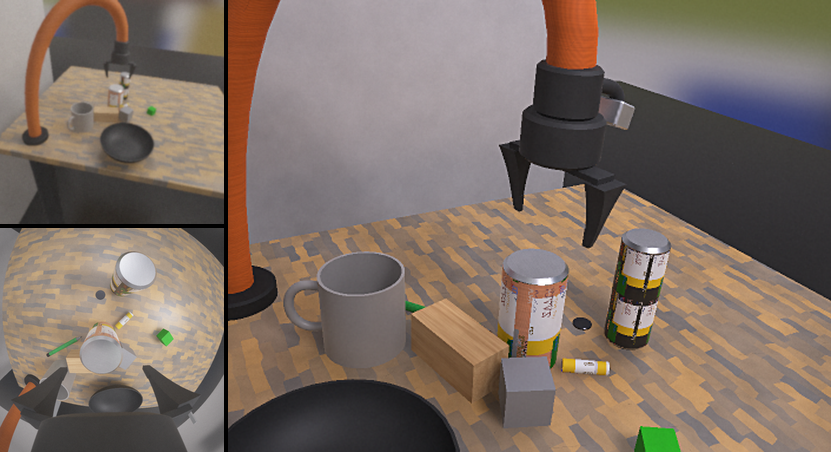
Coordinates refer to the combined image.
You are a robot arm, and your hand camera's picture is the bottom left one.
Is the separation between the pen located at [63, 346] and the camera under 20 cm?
No.
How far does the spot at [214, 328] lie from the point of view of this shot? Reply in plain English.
It's 28.3 cm away.
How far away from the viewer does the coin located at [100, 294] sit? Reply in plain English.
The coin located at [100, 294] sits about 22.5 cm away.
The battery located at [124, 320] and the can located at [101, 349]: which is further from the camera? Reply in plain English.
I'd go with the battery.
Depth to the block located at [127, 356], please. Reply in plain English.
23.7 cm from the camera.
